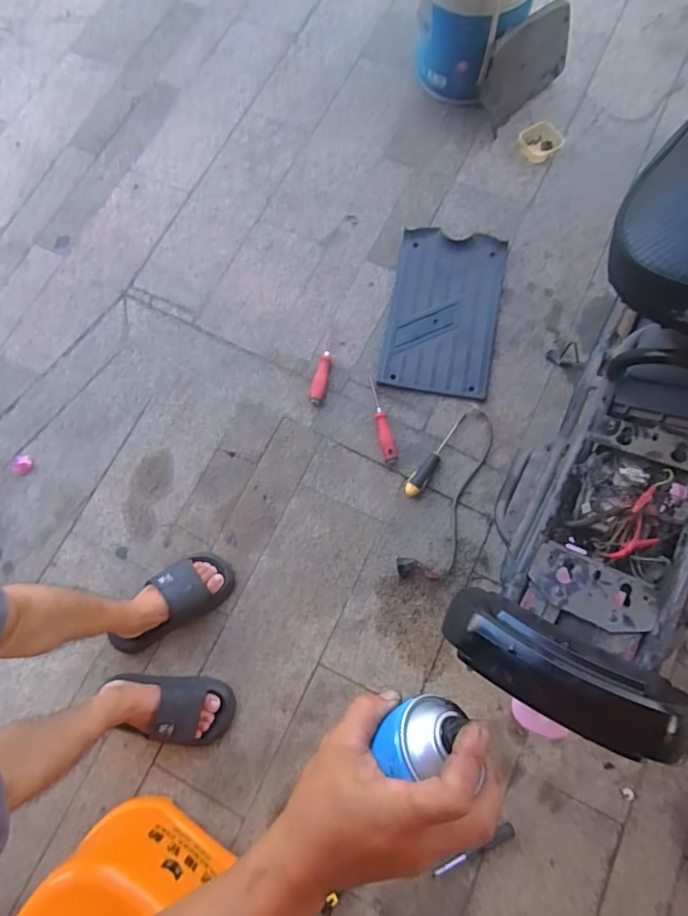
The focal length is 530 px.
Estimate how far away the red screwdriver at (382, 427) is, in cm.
114.3
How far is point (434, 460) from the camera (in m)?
1.08
